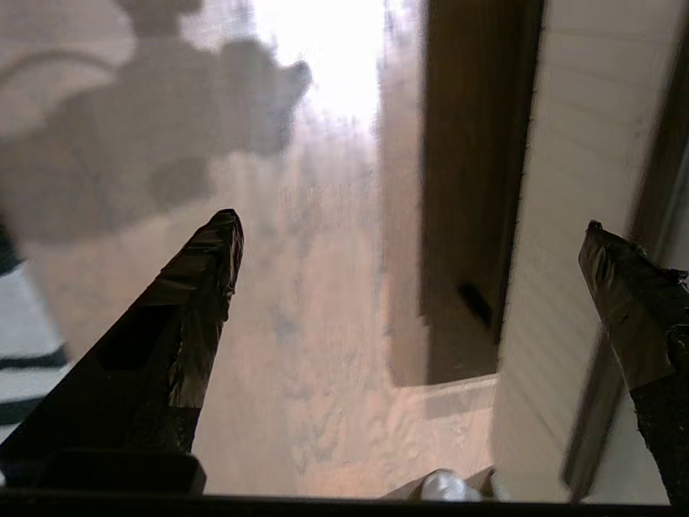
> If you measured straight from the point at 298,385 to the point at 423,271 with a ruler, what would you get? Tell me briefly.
About 0.211 metres, straight-line.
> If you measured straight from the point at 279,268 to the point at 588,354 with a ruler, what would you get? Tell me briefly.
About 0.309 metres, straight-line.
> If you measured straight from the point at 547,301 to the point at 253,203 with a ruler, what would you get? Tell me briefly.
About 0.283 metres, straight-line.
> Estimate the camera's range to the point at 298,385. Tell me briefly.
0.578 metres from the camera.
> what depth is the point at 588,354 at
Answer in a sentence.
The camera is 0.302 metres from the point at 588,354.
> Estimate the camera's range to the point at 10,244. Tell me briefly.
0.438 metres, roughly.
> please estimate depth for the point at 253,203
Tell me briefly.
0.458 metres, roughly.
